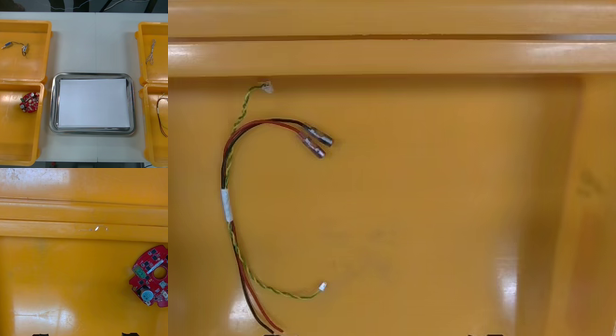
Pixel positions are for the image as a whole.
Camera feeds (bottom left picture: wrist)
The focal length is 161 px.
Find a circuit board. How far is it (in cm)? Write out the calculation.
Pixel: (160, 275)
Opposite edges: (158, 245), (158, 306)
Size in pixels = 306 - 245 = 61 px
True size ~ 8.9 cm
Depth = focal length * true size / size in pixels = 161 * 8.9 / 61 = 23.5 cm
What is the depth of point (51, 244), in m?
0.22
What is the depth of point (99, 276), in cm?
23.6
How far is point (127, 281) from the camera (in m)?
0.24
